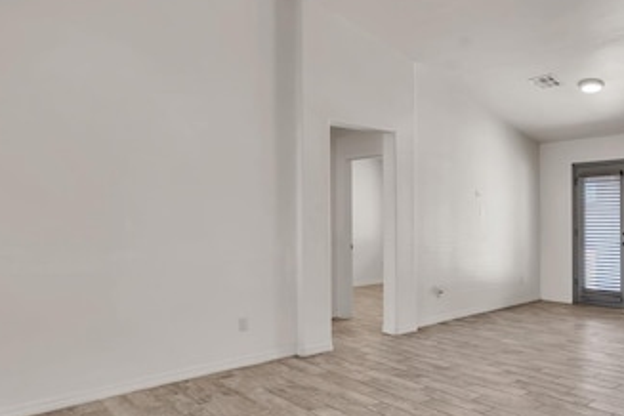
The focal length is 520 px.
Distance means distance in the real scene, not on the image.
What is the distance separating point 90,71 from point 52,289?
162 centimetres

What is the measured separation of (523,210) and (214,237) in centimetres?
494

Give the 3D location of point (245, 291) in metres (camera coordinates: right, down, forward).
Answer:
(-0.56, 0.76, 4.83)

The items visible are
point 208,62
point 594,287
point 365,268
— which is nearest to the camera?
point 208,62

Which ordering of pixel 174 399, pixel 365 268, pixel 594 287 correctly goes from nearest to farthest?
pixel 174 399 → pixel 594 287 → pixel 365 268

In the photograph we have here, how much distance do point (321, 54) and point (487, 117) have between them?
289cm

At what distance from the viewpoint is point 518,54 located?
5.23 meters

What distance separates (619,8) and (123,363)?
4937mm

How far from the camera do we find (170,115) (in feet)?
14.8

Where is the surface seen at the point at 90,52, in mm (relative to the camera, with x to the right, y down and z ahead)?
(-1588, -1142, 4192)

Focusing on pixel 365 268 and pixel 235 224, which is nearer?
pixel 235 224

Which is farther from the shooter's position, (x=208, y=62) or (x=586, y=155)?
(x=586, y=155)

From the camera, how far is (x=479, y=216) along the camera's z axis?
6.76 metres

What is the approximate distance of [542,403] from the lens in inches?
136

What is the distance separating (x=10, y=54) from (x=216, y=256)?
2.04 m

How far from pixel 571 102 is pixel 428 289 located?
2.93 metres

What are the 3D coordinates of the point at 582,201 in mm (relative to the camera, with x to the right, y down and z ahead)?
(4091, -102, 7265)

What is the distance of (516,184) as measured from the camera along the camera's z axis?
7367 millimetres

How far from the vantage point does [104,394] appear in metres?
4.13

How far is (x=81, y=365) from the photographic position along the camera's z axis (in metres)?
4.09

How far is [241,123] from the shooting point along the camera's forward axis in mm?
4857

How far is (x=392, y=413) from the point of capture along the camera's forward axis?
3.46m

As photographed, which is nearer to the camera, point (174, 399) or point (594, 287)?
point (174, 399)
